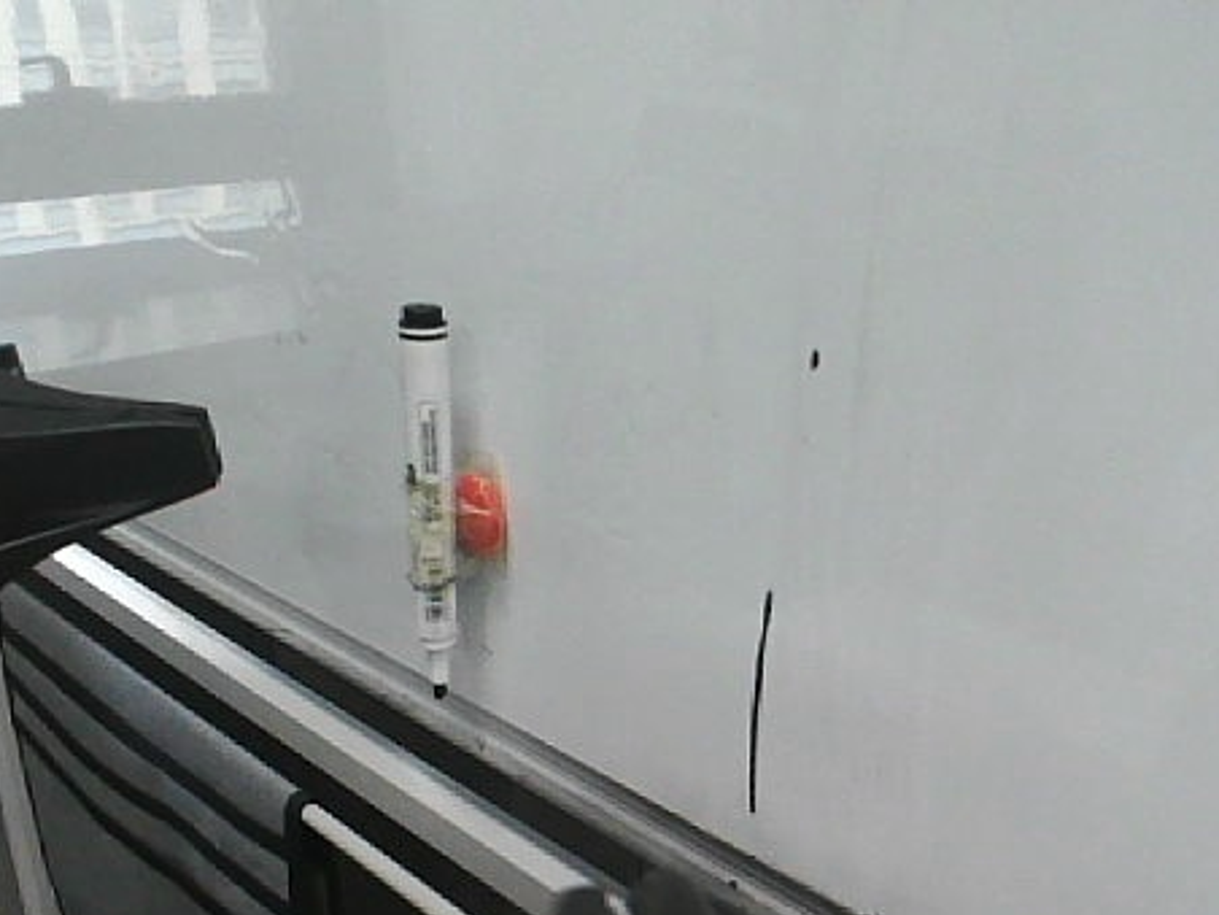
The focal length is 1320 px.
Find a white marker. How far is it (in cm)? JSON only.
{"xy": [424, 330], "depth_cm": 40.4}
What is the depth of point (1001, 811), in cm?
31.5
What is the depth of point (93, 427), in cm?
34.9
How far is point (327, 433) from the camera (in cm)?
50.7
